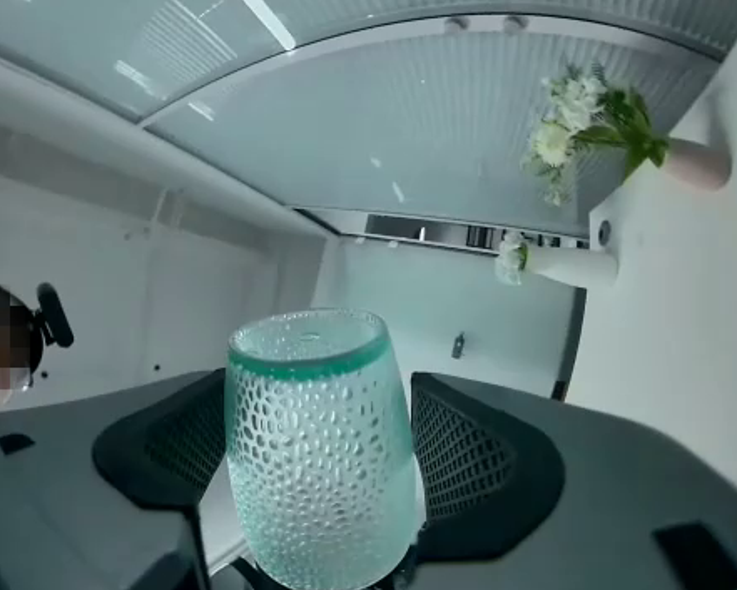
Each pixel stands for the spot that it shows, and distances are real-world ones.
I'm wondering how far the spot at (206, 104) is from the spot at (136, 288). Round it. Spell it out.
One hundred eighty-five centimetres.
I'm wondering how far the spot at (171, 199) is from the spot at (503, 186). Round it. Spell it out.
Two hundred twenty-two centimetres.
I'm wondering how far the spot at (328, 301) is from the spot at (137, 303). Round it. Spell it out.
One hundred eighty-two centimetres.
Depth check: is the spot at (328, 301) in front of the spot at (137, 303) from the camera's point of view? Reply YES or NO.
NO.
